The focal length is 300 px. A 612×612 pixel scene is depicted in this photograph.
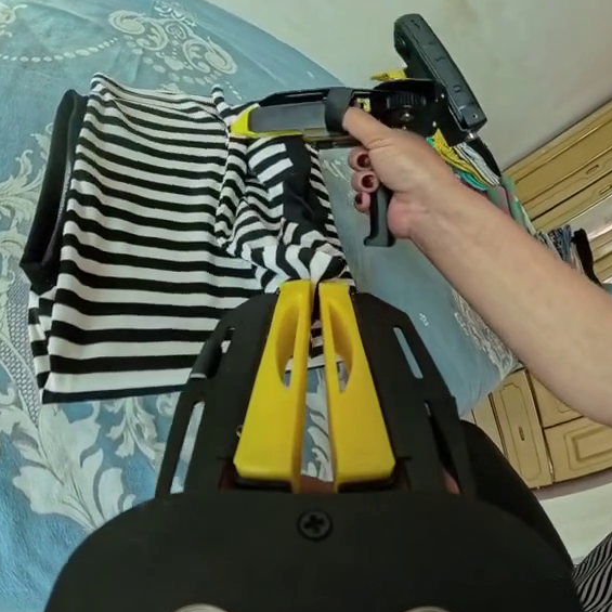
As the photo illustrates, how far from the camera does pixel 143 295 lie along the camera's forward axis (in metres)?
0.233

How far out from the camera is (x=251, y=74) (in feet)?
1.782

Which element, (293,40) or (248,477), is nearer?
(248,477)

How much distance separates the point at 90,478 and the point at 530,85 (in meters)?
2.058

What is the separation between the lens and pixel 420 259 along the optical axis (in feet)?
2.265

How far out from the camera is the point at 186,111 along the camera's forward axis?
34.5 centimetres

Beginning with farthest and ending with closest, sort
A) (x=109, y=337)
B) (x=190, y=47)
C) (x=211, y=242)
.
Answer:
(x=190, y=47)
(x=211, y=242)
(x=109, y=337)

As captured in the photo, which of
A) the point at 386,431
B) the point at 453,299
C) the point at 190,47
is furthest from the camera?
the point at 453,299

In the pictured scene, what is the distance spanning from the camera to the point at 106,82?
10.39 inches

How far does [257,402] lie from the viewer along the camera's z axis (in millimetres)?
77

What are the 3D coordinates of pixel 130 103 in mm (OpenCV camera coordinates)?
(-218, -245, 286)

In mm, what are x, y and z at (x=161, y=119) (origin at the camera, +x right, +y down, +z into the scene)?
(-183, -231, 313)

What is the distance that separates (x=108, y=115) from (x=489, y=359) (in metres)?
0.931

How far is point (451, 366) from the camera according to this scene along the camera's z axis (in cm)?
55.7

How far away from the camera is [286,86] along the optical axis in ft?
2.049

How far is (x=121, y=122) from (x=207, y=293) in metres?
0.221

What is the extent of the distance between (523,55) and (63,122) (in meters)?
1.752

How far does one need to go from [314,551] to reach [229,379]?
5.1 centimetres

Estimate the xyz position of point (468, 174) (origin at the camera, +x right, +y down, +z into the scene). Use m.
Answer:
(0.525, -0.420, 0.842)

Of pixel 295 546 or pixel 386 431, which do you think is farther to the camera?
pixel 386 431

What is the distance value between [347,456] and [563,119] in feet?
8.044

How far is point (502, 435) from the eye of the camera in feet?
6.080

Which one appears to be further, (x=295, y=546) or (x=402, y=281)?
(x=402, y=281)
